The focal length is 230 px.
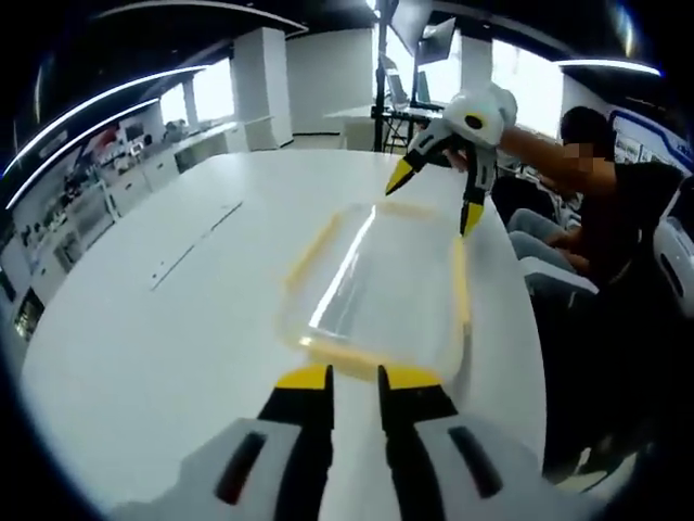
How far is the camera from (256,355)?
0.678 feet

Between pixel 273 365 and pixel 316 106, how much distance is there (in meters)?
4.770

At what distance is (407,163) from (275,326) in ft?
0.796

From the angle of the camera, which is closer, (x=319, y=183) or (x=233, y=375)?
(x=233, y=375)

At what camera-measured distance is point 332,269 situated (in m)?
0.299

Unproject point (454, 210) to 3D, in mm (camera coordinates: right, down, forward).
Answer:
(206, -99, 417)

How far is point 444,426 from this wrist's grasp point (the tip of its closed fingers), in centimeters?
7.7

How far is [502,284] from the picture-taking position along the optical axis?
0.283 m

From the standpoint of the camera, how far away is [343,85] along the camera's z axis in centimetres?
341.1

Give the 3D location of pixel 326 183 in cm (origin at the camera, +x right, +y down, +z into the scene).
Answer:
(-5.7, -17.6, 51.0)

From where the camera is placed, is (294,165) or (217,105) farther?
(217,105)

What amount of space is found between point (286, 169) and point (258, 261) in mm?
399

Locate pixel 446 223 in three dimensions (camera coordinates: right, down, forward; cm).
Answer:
(16.9, -6.6, 38.2)

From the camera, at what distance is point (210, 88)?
3.240 meters

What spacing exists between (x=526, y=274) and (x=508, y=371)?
12.58 inches

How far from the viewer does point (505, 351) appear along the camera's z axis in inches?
8.08

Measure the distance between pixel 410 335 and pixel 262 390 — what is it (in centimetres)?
15.7

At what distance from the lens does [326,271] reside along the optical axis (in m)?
0.296

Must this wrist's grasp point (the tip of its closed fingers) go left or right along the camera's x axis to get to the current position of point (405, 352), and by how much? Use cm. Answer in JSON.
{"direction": "right", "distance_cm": 5.6}

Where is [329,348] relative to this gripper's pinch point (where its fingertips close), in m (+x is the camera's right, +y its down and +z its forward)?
(-0.019, 0.038, 0.090)

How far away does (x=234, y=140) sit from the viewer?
224.1cm

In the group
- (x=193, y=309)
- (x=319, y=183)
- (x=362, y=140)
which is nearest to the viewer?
(x=193, y=309)

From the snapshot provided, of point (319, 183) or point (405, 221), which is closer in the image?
point (405, 221)

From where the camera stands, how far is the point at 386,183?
506mm

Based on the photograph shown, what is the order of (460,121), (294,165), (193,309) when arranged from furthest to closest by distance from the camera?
1. (294,165)
2. (193,309)
3. (460,121)

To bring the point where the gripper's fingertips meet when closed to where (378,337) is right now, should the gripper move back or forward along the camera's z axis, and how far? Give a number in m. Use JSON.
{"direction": "forward", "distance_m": 0.100}

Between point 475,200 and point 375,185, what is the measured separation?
0.293 meters
